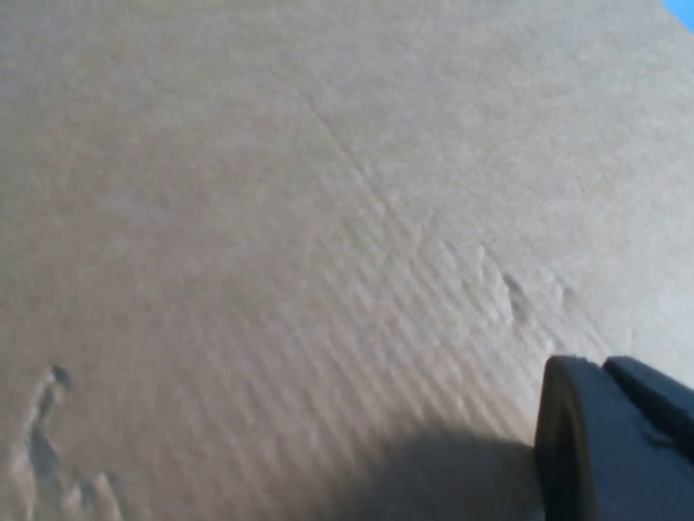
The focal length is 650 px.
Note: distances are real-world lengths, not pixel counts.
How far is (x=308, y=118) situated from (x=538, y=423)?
0.283 feet

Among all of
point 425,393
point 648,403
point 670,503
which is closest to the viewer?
point 670,503

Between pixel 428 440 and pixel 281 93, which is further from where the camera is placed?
pixel 281 93

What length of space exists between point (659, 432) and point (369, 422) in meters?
0.050

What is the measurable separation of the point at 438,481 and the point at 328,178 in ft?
0.227

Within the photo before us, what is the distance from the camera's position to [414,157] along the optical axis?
160mm

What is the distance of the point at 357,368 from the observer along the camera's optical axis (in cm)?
12.6

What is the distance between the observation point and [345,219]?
0.144 meters

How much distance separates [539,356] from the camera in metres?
0.138

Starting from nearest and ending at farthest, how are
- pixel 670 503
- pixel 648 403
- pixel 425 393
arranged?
pixel 670 503
pixel 648 403
pixel 425 393

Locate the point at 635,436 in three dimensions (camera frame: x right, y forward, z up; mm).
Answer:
(39, 88, -22)

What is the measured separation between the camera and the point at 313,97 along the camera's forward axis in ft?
0.532

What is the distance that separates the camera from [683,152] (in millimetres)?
188

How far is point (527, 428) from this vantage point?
12.9 cm

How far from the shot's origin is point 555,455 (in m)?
0.106

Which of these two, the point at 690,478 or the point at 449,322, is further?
the point at 449,322

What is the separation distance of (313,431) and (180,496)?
25 mm

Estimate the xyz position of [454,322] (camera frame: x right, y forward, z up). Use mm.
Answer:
(24, 137, -11)

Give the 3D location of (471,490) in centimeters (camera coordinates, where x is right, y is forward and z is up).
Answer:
(2.4, 12.0, -4.0)

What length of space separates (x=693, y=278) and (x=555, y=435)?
0.079m

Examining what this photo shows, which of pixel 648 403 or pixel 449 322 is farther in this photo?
pixel 449 322

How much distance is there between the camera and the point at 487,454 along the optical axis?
0.408 feet

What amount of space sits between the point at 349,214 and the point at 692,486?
0.088 metres
